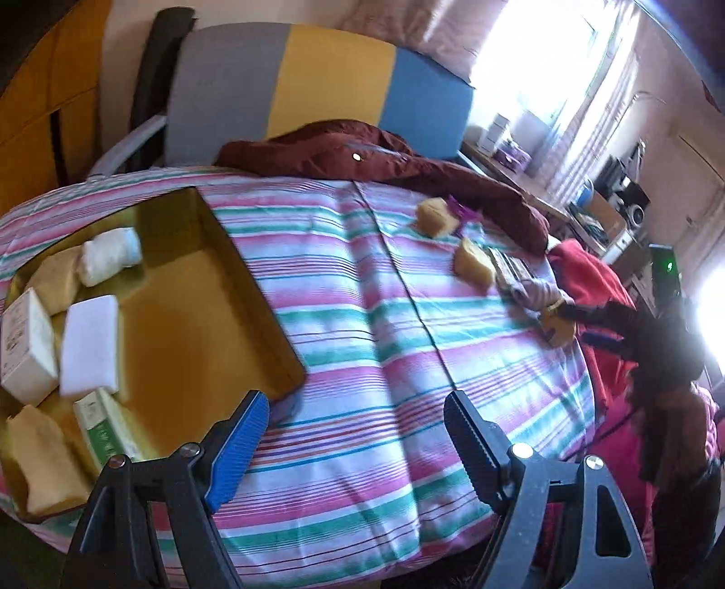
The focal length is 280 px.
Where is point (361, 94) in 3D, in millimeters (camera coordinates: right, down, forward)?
(19, -750, 723)

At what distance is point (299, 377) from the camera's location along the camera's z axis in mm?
169

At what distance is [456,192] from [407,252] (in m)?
0.281

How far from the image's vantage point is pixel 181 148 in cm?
68.7

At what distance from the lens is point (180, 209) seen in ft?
0.860

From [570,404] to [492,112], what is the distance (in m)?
1.477

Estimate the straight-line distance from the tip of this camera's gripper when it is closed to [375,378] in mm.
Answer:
115

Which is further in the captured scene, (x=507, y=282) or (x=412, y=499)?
(x=507, y=282)

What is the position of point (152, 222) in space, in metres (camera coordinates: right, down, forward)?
(-0.237, -0.111, 0.248)

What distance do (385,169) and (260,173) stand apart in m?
0.222

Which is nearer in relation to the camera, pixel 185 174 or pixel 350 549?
pixel 350 549

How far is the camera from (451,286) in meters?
0.354

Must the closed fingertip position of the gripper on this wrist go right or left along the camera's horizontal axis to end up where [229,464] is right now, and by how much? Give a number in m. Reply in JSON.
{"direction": "left", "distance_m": 0.040}

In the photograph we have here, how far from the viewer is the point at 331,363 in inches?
9.22

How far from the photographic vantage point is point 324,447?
0.189 meters

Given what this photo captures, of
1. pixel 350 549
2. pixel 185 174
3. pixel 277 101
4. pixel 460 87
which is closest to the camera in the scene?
pixel 350 549

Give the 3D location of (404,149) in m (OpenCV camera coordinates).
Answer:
(0.114, -0.392, 0.561)

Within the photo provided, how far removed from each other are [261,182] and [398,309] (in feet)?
0.941

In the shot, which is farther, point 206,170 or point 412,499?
point 206,170

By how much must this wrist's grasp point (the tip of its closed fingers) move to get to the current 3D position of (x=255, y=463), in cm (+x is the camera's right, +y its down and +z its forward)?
(-7.0, 6.7, 3.7)

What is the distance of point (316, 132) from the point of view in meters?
0.460

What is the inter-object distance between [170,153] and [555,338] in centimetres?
117.1

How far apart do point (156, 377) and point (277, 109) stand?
895 mm

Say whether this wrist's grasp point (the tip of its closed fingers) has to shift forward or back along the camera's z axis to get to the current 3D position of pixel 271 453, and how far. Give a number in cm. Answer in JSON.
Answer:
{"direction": "forward", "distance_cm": 4.5}

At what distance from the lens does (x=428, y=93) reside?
755mm

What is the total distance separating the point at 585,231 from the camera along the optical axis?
130.0 cm

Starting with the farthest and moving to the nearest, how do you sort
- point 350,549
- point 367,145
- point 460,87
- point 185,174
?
1. point 460,87
2. point 367,145
3. point 185,174
4. point 350,549
